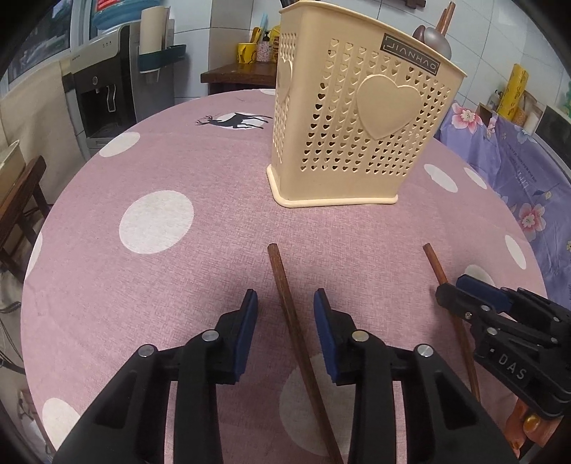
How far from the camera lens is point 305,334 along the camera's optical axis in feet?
0.394

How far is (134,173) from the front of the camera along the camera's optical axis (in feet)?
0.620

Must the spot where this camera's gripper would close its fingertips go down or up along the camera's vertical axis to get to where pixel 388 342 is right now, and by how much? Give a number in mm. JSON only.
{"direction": "down", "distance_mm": 32}

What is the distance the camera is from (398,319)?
13.1 centimetres

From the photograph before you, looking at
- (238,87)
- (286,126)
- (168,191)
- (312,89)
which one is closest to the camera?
(312,89)

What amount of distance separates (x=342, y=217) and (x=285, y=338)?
4.41 inches

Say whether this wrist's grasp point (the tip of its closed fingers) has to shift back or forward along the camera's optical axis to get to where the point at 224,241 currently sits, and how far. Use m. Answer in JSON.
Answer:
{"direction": "forward", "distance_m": 0.022}

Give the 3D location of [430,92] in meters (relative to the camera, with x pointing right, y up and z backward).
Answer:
(0.104, 0.106, -0.105)

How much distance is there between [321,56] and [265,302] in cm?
14.6

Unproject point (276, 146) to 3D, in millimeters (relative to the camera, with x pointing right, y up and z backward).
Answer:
(-8, 77, -169)

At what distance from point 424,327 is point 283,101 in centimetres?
19.0

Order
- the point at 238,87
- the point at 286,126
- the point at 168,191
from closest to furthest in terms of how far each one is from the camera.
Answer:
the point at 286,126, the point at 168,191, the point at 238,87

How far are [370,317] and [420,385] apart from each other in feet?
0.268

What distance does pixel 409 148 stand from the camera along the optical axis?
154 mm

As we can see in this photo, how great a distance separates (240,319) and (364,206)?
0.157 meters

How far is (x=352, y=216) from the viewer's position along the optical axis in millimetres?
187

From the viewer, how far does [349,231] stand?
6.89 inches

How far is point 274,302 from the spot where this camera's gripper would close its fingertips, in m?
0.008

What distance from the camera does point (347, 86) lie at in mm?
102

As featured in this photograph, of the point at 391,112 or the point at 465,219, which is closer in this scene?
the point at 391,112

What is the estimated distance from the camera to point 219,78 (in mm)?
562

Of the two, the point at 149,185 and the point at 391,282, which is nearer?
the point at 391,282

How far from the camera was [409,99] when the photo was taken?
11.1 centimetres

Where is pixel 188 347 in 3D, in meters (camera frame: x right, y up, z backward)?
(-0.036, -0.040, -0.068)

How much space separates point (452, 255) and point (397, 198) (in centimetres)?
8.6

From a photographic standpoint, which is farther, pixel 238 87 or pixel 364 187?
pixel 238 87

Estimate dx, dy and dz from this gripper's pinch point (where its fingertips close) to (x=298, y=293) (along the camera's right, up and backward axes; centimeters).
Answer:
(0.8, 0.1, -0.6)
